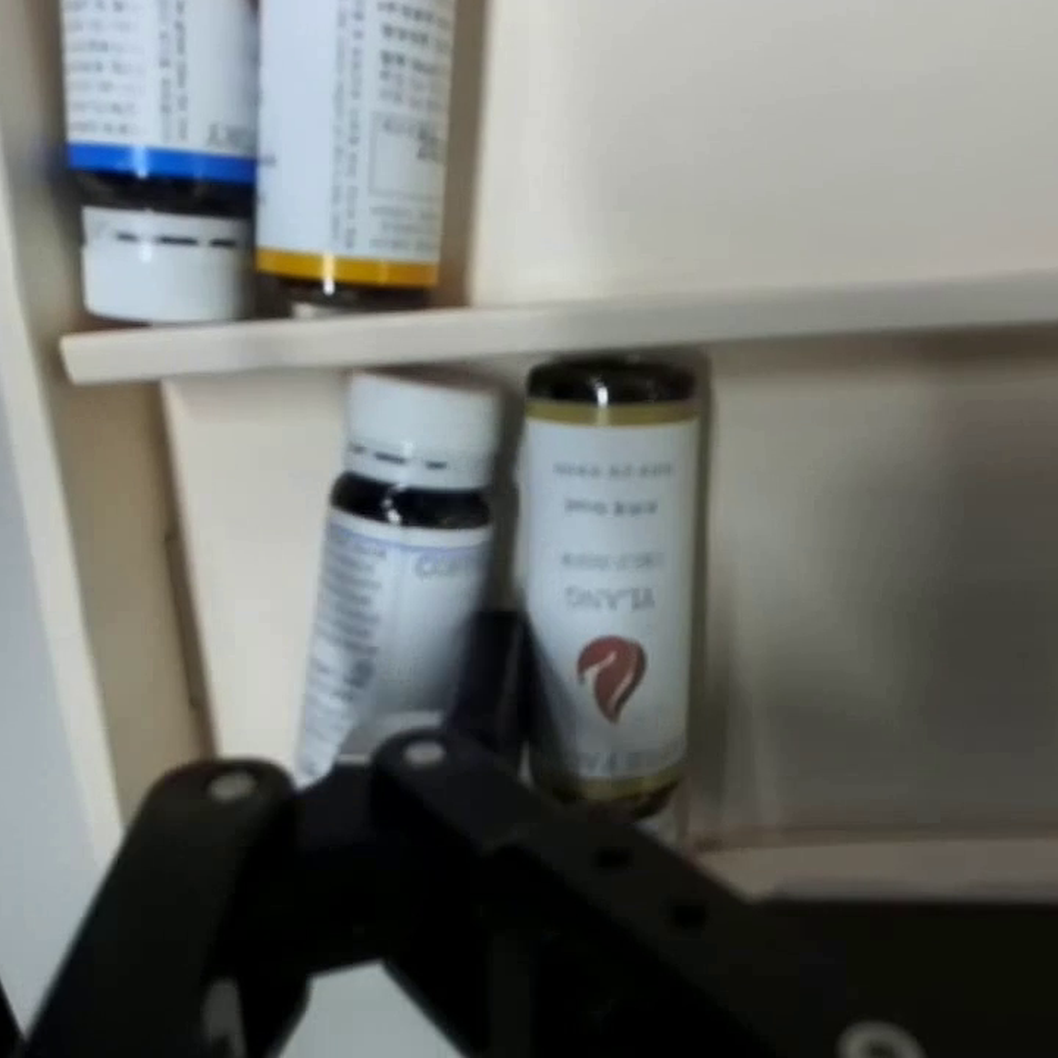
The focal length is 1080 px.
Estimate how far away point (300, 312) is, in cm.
14.4
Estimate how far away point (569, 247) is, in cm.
15.8
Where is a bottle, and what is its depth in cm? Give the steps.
Location: (163, 53)
Endpoints: (68, 161), (254, 161)
Apparent size = 254 - 68 = 186 px
True size ≈ 2.2 cm
Distance = focal length × true size / apparent size = 1080 × 2.2 / 186 = 12.8 cm
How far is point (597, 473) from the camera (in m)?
0.142
